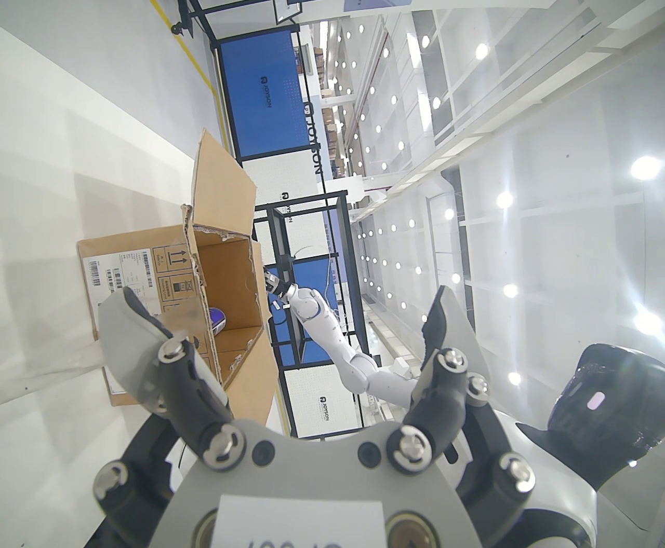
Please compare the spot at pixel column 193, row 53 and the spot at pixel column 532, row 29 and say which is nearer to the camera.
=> the spot at pixel column 193, row 53
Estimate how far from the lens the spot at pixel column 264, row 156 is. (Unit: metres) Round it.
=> 3.1 m
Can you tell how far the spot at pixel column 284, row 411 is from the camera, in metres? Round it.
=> 3.3 m
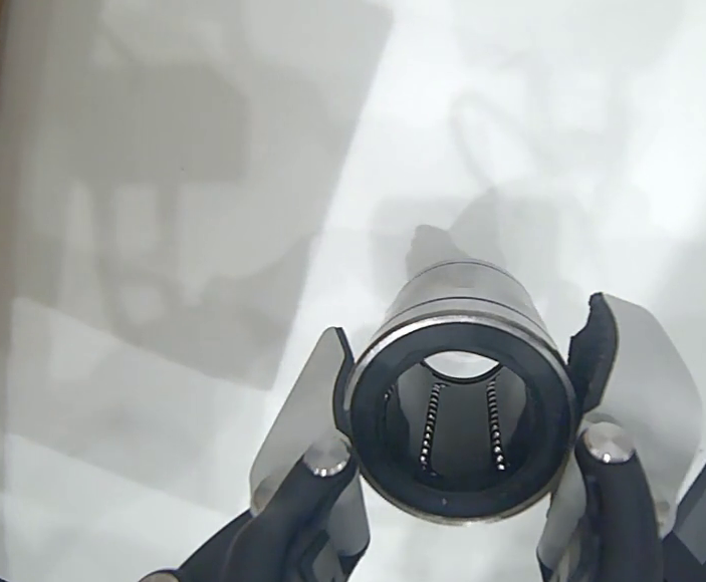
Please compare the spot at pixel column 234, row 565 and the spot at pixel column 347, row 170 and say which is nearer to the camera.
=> the spot at pixel column 234, row 565
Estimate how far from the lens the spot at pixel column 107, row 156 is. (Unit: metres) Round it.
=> 0.2 m
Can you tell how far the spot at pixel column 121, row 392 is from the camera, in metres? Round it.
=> 0.2 m
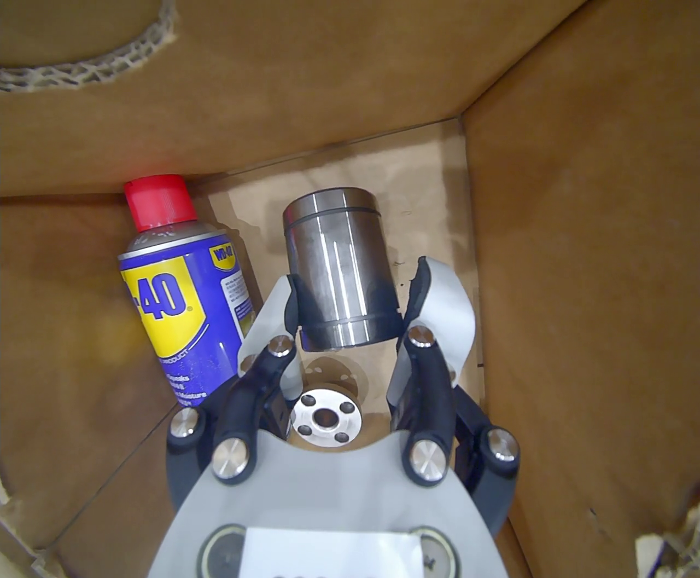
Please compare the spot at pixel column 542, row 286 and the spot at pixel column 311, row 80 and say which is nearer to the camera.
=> the spot at pixel column 311, row 80
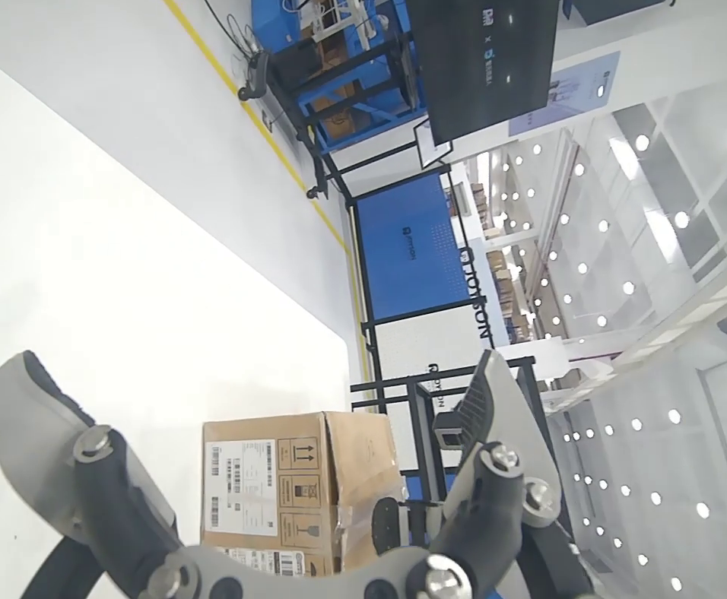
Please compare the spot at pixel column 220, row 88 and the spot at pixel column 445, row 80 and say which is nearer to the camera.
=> the spot at pixel column 220, row 88
